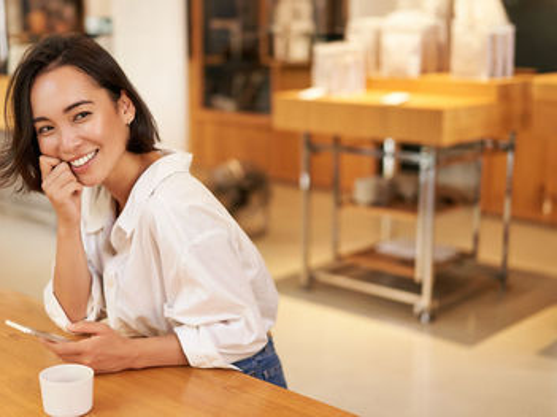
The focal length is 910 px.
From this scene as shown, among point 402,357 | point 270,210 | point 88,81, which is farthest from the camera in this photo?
point 270,210

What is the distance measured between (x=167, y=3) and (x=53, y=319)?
210cm

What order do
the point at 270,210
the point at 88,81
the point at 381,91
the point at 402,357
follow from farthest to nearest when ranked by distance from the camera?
1. the point at 270,210
2. the point at 381,91
3. the point at 402,357
4. the point at 88,81

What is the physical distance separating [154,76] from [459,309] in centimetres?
175

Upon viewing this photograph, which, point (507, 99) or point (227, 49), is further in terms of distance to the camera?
point (227, 49)

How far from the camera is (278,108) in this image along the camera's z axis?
4.12m

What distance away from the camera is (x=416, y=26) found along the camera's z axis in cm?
408

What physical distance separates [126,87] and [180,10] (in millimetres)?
2144

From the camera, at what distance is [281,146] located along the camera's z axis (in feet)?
24.0

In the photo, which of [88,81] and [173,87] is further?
[173,87]

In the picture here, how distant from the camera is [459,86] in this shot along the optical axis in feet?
12.9

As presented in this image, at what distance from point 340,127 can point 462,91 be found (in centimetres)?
55

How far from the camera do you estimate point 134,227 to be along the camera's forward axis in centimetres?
155

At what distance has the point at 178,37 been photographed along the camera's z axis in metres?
3.61

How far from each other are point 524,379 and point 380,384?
53 centimetres

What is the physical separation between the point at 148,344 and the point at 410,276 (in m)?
3.11

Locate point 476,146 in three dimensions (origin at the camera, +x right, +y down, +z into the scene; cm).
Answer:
(92, -29, 425)

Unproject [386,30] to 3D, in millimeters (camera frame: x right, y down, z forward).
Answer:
(492, -812, 4163)

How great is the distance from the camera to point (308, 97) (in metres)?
4.01

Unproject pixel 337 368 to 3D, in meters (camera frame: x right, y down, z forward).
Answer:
(0.22, 0.60, 3.43)

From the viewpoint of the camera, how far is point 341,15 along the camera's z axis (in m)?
6.70

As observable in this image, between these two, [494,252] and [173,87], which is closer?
[173,87]

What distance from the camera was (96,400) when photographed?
1.36 m
